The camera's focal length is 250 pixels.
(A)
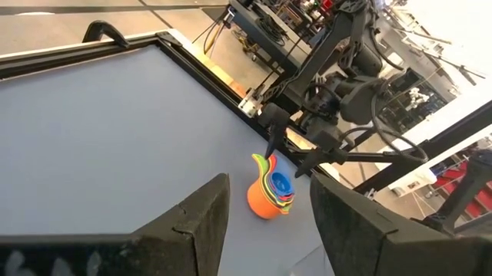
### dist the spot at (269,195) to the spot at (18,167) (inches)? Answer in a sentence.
Taking depth into account, the spot at (269,195) and the spot at (18,167) are 14.4 inches apart.

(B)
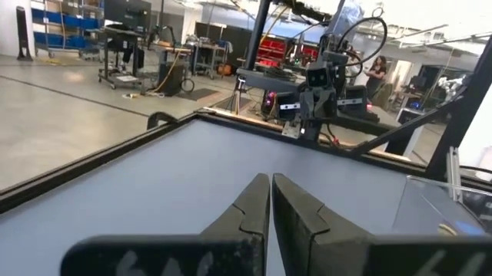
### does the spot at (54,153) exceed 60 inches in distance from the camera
Yep.

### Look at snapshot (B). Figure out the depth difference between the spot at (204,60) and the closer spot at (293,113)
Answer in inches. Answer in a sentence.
The depth offset of the spot at (204,60) relative to the spot at (293,113) is 188.1 inches.

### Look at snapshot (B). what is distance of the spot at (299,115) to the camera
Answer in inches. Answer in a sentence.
The distance between the lens and the spot at (299,115) is 22.5 inches.

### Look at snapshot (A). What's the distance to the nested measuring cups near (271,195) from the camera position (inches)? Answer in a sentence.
The range from the camera to the nested measuring cups near (271,195) is 18.3 inches.

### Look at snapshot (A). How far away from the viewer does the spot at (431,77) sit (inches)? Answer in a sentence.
From where the picture was taken, the spot at (431,77) is about 163.1 inches away.

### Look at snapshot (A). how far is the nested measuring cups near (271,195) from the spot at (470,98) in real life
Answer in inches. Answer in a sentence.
Going straight from the spot at (470,98) to the nested measuring cups near (271,195) covers 189.2 inches.

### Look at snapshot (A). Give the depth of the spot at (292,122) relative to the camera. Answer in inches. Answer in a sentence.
The distance between the lens and the spot at (292,122) is 19.1 inches.

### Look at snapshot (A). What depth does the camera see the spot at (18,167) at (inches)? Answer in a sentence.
The spot at (18,167) lies at roughly 11.6 inches from the camera.

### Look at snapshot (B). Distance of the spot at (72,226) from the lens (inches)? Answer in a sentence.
By my estimate, the spot at (72,226) is 12.0 inches from the camera.

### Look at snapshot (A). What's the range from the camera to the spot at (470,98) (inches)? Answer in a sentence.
The picture puts the spot at (470,98) at a depth of 149.4 inches.

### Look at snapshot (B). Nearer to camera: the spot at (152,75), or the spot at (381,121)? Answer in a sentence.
Of the spot at (381,121) and the spot at (152,75), the one nearer the lens is the spot at (381,121).

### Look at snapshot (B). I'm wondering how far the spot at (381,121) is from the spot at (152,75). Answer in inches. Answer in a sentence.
The spot at (152,75) and the spot at (381,121) are 178.0 inches apart.

